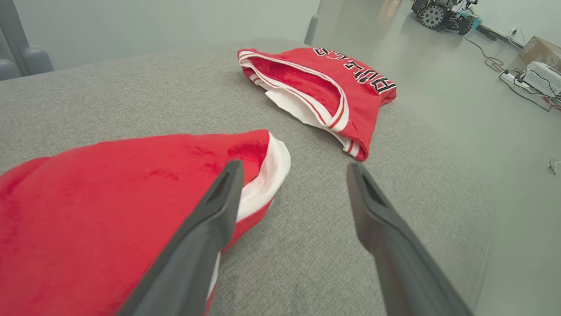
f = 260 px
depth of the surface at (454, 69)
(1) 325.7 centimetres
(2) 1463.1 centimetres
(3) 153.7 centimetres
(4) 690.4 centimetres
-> (3) 153.7 centimetres
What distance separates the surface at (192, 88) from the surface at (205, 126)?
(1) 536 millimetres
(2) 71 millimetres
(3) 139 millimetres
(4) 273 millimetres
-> (2) 71 millimetres
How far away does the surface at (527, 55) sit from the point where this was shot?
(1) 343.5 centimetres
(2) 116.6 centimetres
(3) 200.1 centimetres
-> (3) 200.1 centimetres
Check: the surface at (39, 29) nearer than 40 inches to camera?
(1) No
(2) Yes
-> (2) Yes
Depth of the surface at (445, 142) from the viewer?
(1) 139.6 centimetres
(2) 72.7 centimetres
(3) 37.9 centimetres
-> (3) 37.9 centimetres
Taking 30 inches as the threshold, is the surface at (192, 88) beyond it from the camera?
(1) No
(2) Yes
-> (1) No
